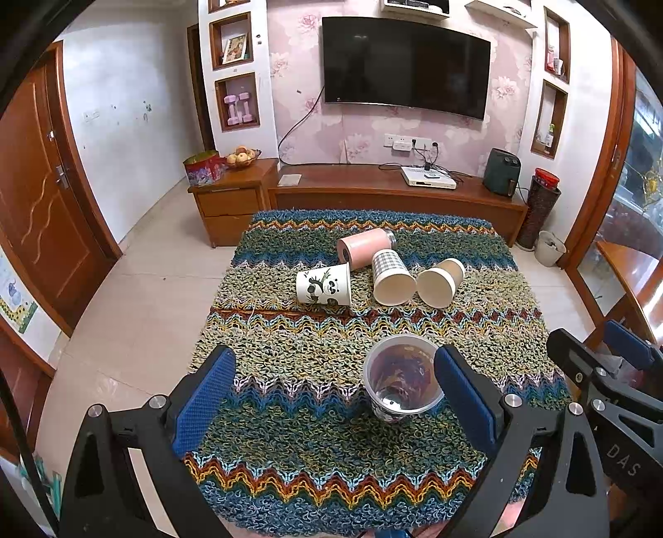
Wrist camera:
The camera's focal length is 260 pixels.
Give the pixel coordinates of a panda-print paper cup. If it isn't there, say 'absent'. [323, 285]
Judging by depth only, is the zigzag-patterned knitted cloth at [315, 438] nearer to the viewer than the point at [139, 168]? True or false? If it isn't there, say 'absent'. True
Give me the depth of the pink tumbler. Report lengths in millimetres. Tell me briefly. If it isn't there, say 'absent'. Approximately 471 mm.
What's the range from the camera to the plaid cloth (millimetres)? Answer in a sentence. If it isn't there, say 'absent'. absent
